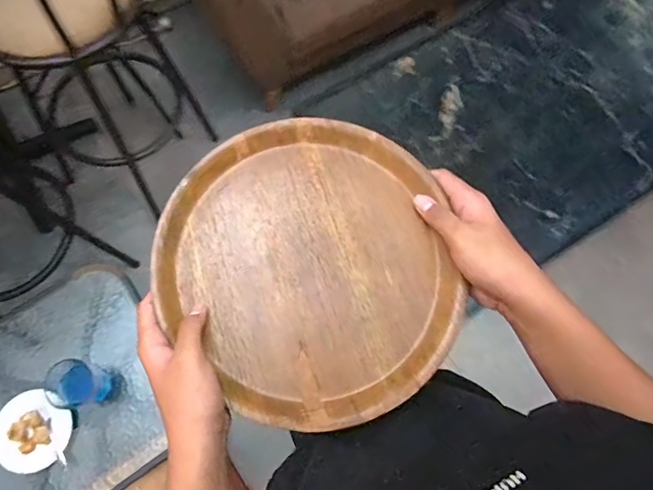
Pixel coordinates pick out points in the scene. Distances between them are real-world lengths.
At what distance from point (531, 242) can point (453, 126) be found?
337 millimetres

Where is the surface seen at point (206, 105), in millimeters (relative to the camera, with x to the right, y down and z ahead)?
(-515, -595, 1936)

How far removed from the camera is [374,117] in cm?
119.6

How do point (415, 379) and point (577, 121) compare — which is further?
point (577, 121)

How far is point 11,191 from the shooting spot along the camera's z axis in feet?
4.449

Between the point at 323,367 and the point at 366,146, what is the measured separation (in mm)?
225

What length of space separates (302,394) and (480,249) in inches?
8.02

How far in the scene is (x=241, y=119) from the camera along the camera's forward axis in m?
1.990

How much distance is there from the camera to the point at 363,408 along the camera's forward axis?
41.5cm

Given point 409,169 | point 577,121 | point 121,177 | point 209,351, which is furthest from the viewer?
point 121,177

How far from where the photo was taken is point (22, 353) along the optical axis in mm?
955

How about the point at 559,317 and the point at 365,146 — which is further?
the point at 365,146

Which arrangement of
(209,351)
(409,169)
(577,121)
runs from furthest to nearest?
(577,121)
(409,169)
(209,351)

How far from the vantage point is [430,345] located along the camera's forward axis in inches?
17.04

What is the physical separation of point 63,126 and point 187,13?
66.8 centimetres

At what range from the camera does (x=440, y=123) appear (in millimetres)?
1162

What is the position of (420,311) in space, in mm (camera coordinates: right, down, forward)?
(88, 63, 452)

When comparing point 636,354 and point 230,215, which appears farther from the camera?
point 636,354

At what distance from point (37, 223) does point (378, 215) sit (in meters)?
1.383

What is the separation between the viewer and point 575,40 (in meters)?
1.307

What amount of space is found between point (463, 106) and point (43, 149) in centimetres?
125.4

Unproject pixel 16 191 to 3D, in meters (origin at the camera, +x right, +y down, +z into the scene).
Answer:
(-0.967, -0.165, 1.366)

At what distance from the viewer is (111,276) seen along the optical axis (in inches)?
40.00
